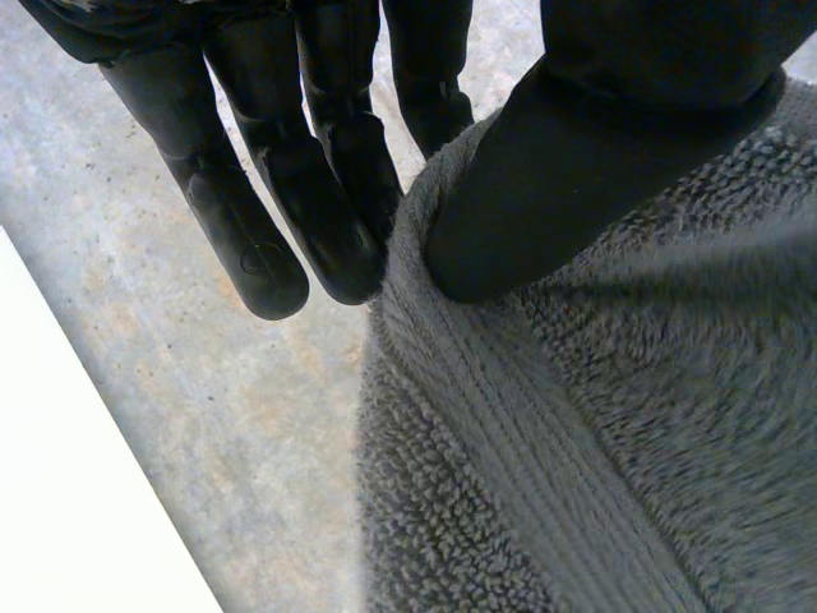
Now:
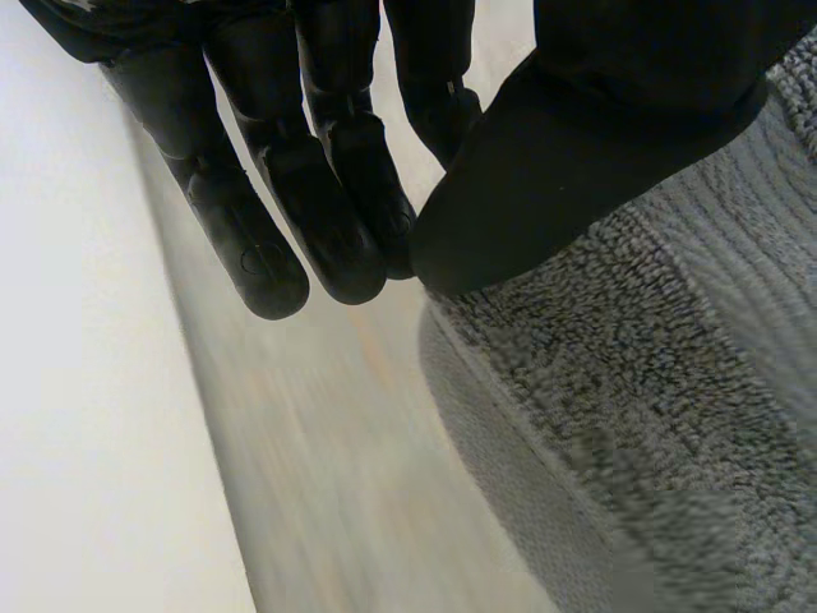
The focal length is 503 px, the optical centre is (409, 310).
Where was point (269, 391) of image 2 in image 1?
[148, 342]
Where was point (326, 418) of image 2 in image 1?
[203, 359]
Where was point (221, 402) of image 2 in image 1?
[103, 356]
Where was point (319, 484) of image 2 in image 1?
[205, 412]
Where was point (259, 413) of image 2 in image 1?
[142, 361]
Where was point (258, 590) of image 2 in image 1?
[166, 498]
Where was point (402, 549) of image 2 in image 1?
[278, 449]
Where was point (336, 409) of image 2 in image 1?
[211, 350]
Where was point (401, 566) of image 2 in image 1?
[279, 461]
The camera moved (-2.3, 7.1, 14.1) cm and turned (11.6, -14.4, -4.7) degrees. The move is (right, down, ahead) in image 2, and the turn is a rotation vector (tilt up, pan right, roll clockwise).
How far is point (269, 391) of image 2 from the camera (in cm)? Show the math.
Match in image 1: (148, 342)
Lens distortion: small
With the camera's turn undone = (148, 342) rotated by (-11.6, 14.4, 4.7) degrees = (282, 424)
Parallax in y = 424 - 391 = 33 px
Pixels from centre = 424 - 310 = 114 px
Depth = (focal length · move down - pixels from centre · move ahead) / parallax = (503 · 7.1 - 114 · 14.1) / 33 = (3571.3 - 1607.4) / 33 = 1963.9 / 33 = 59.5 cm
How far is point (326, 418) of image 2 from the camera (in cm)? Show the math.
Match in image 1: (203, 359)
Lens distortion: small
With the camera's turn undone = (203, 359) rotated by (-11.6, 14.4, 4.7) degrees = (328, 447)
Parallax in y = 447 - 418 = 29 px
Pixels from centre = 447 - 310 = 137 px
Depth = (focal length · move down - pixels from centre · move ahead) / parallax = (503 · 7.1 - 137 · 14.1) / 29 = (3571.3 - 1931.7) / 29 = 1639.6 / 29 = 56.5 cm
